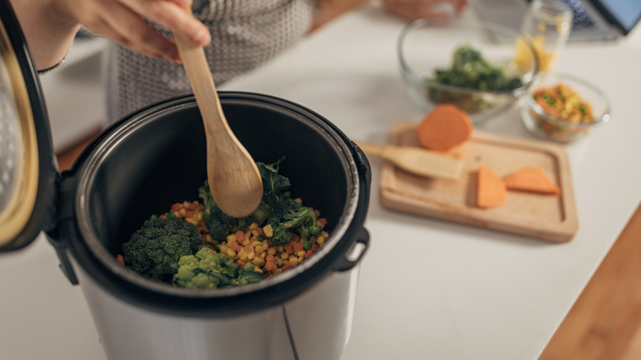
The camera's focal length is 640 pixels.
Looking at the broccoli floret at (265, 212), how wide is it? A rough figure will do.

around 93 millimetres

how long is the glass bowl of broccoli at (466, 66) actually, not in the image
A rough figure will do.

around 182 millimetres

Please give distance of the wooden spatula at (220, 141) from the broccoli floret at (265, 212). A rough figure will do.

around 90 millimetres

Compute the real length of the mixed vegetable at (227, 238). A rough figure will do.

around 176 millimetres

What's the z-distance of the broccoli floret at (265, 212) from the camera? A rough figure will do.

around 569 millimetres

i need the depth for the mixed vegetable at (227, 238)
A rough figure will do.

around 556 millimetres

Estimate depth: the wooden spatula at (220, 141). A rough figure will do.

around 507 millimetres

